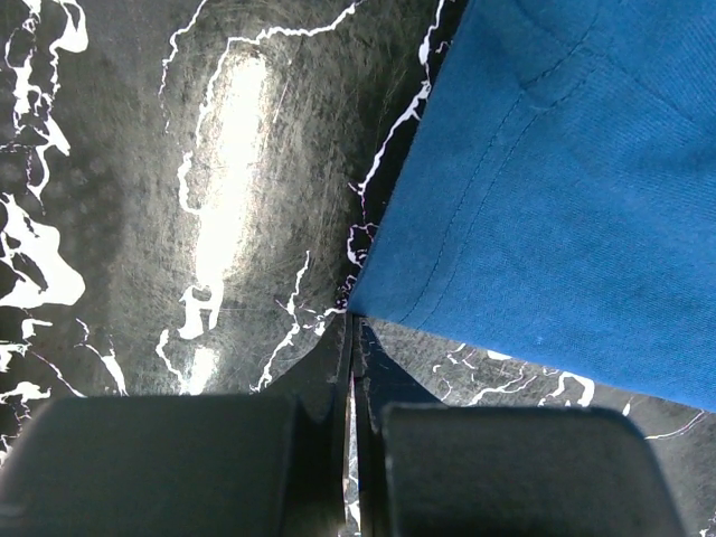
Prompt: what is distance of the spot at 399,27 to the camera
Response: 107 mm

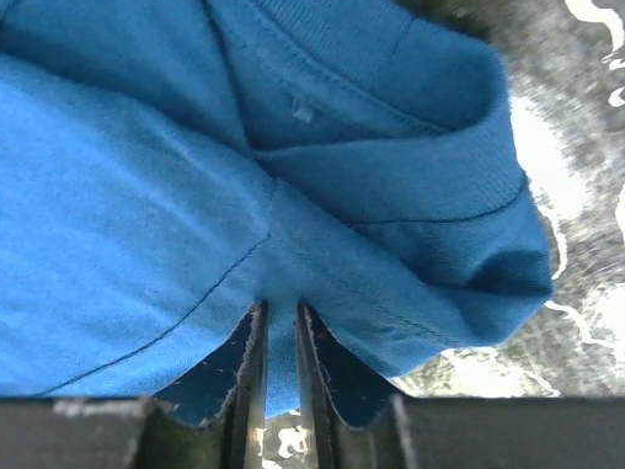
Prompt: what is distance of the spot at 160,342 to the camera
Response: 159 mm

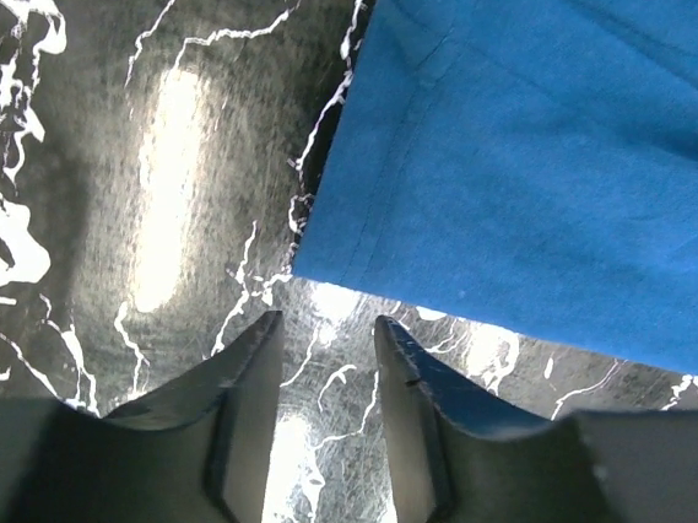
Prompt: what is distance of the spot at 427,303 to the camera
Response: 189 mm

